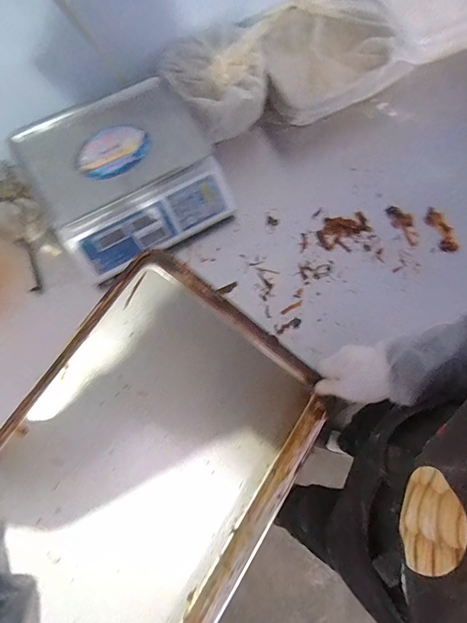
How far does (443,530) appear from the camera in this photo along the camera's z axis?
0.29 metres

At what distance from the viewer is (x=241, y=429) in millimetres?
597

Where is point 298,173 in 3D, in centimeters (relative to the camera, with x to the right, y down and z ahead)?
(14.7, -31.3, 81.4)

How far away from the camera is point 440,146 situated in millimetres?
921

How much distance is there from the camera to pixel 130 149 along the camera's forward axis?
709mm

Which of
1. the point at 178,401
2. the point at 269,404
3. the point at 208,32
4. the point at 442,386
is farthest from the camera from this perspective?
the point at 208,32

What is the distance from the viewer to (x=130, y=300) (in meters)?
0.50

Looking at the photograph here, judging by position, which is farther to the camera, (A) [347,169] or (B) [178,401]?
(A) [347,169]

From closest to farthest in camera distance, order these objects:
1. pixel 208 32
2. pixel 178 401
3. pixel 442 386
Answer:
1. pixel 442 386
2. pixel 178 401
3. pixel 208 32

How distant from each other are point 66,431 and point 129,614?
0.29 metres

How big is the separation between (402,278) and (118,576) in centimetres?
71.9

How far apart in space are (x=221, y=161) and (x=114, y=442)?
0.55 meters

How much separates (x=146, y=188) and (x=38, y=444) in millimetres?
474

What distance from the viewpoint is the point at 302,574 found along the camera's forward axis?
134.1 centimetres

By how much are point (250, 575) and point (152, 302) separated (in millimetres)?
1299

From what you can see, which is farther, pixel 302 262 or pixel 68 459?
pixel 302 262

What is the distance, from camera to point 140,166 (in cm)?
70.5

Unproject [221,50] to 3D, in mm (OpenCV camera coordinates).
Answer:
(-25, -529, 720)

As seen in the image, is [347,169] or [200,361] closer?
[200,361]

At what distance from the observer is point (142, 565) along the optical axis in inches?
21.56

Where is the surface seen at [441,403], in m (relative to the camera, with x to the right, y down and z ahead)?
(0.272, 0.120, 0.476)

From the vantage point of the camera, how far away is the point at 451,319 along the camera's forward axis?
2.405ft

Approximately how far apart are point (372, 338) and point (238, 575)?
0.47m
